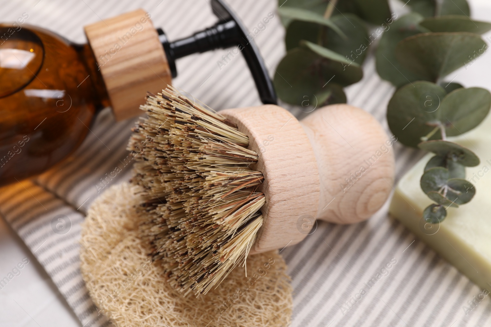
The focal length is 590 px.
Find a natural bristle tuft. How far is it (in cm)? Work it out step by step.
Pixel: (194, 191)
Edges: (174, 88), (213, 285)
Size in pixels = √((213 - 174)² + (285 - 88)²) = 201 px
Physical size ≈ 6.4 cm
Distance = focal length × physical size / size in pixels = 590 × 6.4 / 201 = 18.8 cm
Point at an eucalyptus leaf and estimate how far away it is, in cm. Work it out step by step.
Pixel: (437, 52)
Edges: (397, 59), (485, 44)
Size in pixels = √((485 - 397)² + (59 - 44)²) = 89 px
Physical size ≈ 3.4 cm
Distance = focal length × physical size / size in pixels = 590 × 3.4 / 89 = 22.5 cm
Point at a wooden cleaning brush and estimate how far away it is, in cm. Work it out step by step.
Pixel: (248, 180)
Edges: (142, 197), (392, 154)
Size in pixels = √((392 - 142)² + (197 - 154)²) = 254 px
Physical size ≈ 8.2 cm
Distance = focal length × physical size / size in pixels = 590 × 8.2 / 254 = 19.0 cm
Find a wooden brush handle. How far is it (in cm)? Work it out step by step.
Pixel: (316, 167)
Edges: (253, 167), (392, 160)
Size in pixels = √((392 - 253)² + (167 - 160)²) = 139 px
Physical size ≈ 4.7 cm
Distance = focal length × physical size / size in pixels = 590 × 4.7 / 139 = 19.9 cm
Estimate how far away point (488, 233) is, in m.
0.208
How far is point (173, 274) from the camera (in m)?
0.198
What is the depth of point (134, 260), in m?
0.207
